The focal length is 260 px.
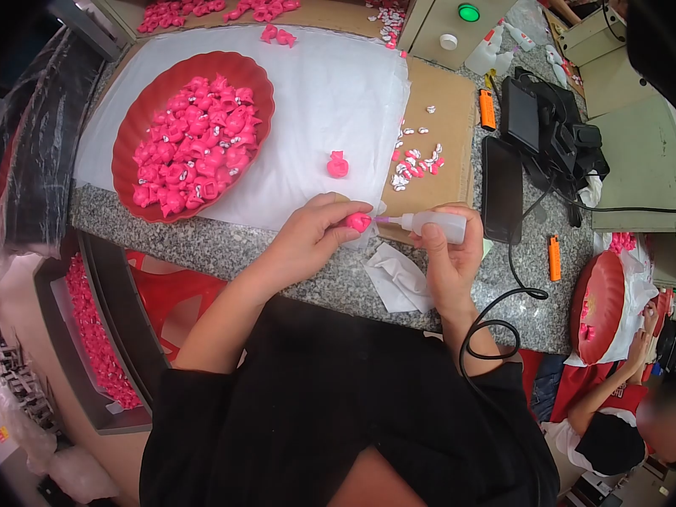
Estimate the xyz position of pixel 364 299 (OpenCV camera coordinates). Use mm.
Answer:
(34, 59, 327)

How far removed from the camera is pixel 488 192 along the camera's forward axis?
322 millimetres

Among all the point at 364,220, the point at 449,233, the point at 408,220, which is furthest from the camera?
the point at 364,220

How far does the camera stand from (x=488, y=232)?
0.328 m

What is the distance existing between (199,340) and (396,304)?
249 mm

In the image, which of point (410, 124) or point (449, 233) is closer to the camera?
point (449, 233)

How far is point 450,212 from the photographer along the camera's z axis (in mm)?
227

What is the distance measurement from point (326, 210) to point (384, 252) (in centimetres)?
10.6

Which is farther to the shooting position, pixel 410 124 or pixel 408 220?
pixel 410 124

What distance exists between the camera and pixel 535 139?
30.4cm

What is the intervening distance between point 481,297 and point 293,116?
0.364 m

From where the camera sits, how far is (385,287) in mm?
325

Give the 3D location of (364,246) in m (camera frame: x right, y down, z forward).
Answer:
(0.032, -0.009, 0.317)

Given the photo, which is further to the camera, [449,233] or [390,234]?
[390,234]

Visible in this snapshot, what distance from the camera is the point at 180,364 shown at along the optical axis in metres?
0.259

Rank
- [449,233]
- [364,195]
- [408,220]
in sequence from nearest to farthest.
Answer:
[449,233] < [408,220] < [364,195]

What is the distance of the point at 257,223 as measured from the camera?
1.033 ft

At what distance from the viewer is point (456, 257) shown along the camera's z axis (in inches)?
9.29

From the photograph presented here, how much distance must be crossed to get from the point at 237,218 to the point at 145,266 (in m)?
1.070

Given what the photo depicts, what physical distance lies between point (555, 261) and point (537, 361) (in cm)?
61.5

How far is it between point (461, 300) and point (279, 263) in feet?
0.619

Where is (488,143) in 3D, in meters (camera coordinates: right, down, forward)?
(0.227, -0.174, 0.323)

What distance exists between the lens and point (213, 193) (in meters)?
0.275
